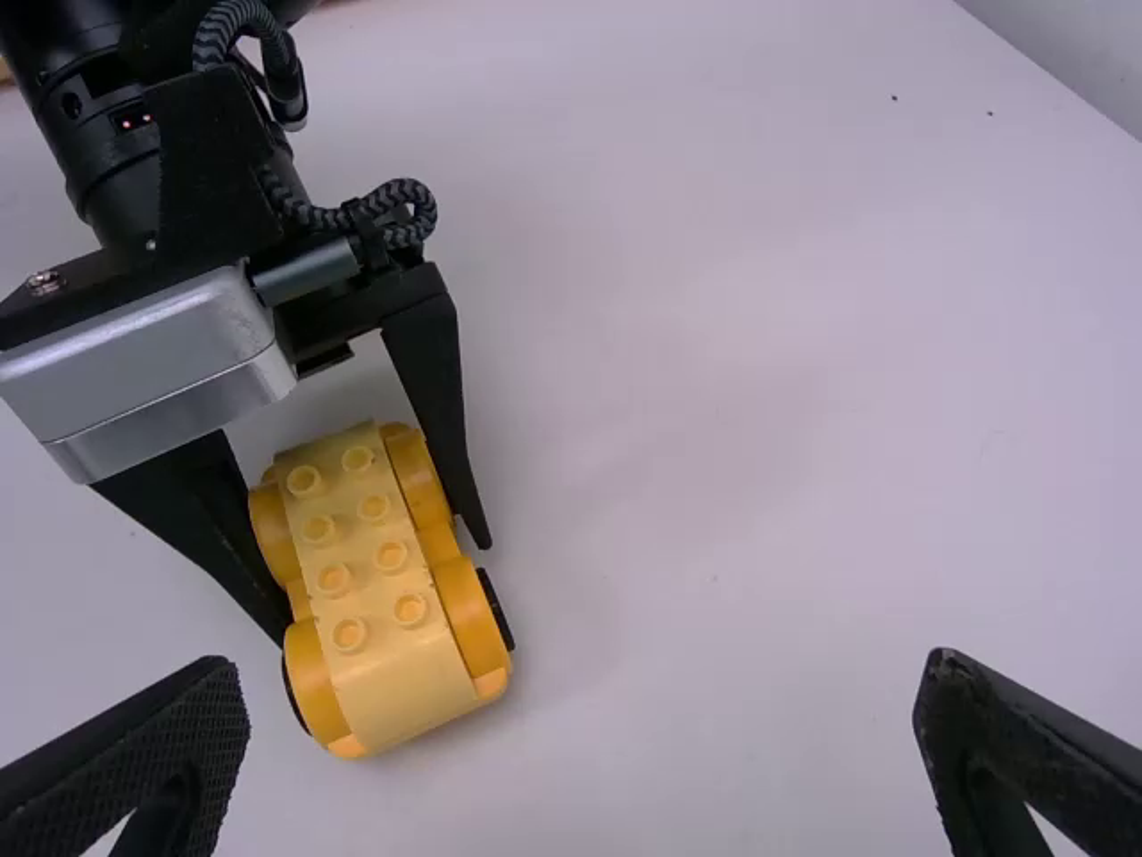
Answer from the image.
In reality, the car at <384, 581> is 4.9 cm wide.
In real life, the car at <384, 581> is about 9.0 cm long.
